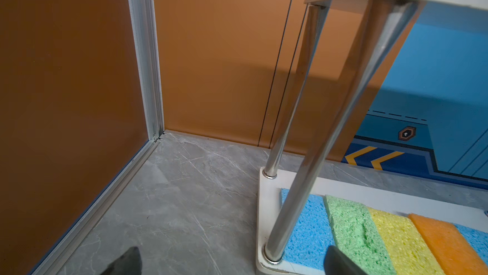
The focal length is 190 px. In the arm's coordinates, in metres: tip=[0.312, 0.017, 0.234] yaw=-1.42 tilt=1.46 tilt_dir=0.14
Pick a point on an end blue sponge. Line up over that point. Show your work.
End blue sponge: pixel (311, 238)
Going straight down, the gripper lands: below the picture
Offset right in the picture ≈ 0.136 m
Offset up in the picture ≈ 0.110 m
Picture right, in the arm's axes = (cos(yaw), sin(yaw)) = (cos(-1.42), sin(-1.42)) = (0.150, -0.989)
Picture up, in the arm's axes = (-sin(yaw), cos(yaw)) = (0.989, 0.150)
Move = offset right × picture right + offset up × picture up = 0.136 × (0.150, -0.989) + 0.110 × (0.989, 0.150) = (0.129, -0.118) m
Goal = tip + move = (0.312, 0.017) + (0.129, -0.118) = (0.441, -0.101) m
Distance to move = √(0.129² + (-0.118)²) = 0.175 m
Lined up before moving (within 0.02 m)? 0.175 ≥ 0.02, so no
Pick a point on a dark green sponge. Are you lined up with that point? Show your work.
Dark green sponge: pixel (356, 236)
Going straight down, the gripper lands: below the picture
Offset right in the picture ≈ 0.205 m
Offset up in the picture ≈ 0.116 m
Picture right, in the arm's axes = (cos(yaw), sin(yaw)) = (cos(-1.42), sin(-1.42)) = (0.150, -0.989)
Picture up, in the arm's axes = (-sin(yaw), cos(yaw)) = (0.989, 0.150)
Move = offset right × picture right + offset up × picture up = 0.205 × (0.150, -0.989) + 0.116 × (0.989, 0.150) = (0.145, -0.185) m
Goal = tip + move = (0.312, 0.017) + (0.145, -0.185) = (0.457, -0.168) m
Distance to move = √(0.145² + (-0.185)²) = 0.235 m
Lined up (within 0.02 m)? 0.235 ≥ 0.02, so no
